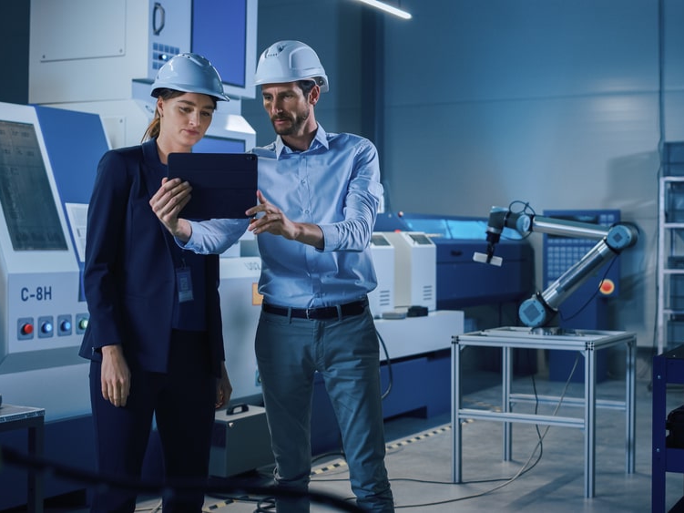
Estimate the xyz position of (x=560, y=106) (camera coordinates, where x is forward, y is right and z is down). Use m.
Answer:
(7.72, 1.90, -1.31)

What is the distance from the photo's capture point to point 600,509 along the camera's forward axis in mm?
3611

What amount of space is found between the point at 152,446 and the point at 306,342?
170 centimetres

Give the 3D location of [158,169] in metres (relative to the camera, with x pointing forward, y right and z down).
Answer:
(2.07, -0.42, -0.20)

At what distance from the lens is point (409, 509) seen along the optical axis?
360 cm

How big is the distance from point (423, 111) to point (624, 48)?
189 centimetres

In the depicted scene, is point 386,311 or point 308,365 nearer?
point 308,365

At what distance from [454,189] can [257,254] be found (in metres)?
4.14

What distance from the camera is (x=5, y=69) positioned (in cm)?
908

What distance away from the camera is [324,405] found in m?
4.53

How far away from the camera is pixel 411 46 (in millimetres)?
8379

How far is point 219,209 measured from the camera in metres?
1.99

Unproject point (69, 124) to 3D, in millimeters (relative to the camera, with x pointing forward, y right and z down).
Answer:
(3580, -1070, -520)

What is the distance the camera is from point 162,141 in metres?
2.10

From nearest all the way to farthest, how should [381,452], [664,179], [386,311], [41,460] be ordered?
[41,460], [381,452], [386,311], [664,179]

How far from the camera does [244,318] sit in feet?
13.2

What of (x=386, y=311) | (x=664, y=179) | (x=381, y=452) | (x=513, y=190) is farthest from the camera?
(x=513, y=190)

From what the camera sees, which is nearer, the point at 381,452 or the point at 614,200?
the point at 381,452

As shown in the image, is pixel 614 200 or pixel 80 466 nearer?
pixel 80 466

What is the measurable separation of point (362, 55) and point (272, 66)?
6.40 metres

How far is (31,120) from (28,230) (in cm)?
45

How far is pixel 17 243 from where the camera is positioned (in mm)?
3225

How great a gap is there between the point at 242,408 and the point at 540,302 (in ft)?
4.77
